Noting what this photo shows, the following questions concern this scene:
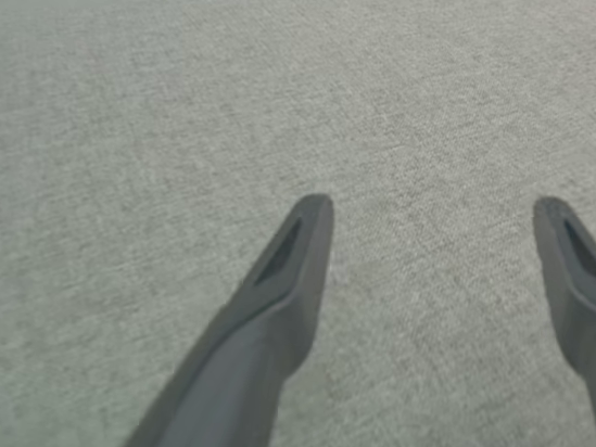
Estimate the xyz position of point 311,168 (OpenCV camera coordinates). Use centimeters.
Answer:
(0.4, -1.6, 16.2)

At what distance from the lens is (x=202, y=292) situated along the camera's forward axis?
13.7cm

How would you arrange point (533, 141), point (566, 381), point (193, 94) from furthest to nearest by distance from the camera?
1. point (193, 94)
2. point (533, 141)
3. point (566, 381)

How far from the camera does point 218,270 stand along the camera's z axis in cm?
14.1

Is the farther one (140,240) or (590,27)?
(590,27)

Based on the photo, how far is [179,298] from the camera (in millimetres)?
137

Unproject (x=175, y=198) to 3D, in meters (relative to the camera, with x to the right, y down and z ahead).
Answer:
(-0.032, -0.007, 0.160)

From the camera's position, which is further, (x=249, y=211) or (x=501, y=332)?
(x=249, y=211)

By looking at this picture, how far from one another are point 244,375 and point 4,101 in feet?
0.541

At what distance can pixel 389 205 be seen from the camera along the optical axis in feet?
0.488

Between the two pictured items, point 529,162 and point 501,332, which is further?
point 529,162

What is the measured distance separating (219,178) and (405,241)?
5.7 centimetres

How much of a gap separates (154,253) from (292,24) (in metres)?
0.123

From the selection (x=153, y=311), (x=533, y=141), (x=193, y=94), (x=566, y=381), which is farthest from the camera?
(x=193, y=94)

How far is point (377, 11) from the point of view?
0.227 metres

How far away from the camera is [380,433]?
0.360 ft

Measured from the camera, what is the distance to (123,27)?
0.232 metres

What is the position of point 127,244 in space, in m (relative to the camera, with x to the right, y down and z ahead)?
(-0.041, 0.005, 0.150)

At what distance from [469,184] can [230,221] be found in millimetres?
67

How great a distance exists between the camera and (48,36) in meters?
0.232

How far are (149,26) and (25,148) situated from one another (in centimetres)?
7.7

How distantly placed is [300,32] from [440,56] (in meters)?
0.059

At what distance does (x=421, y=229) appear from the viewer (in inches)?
5.60
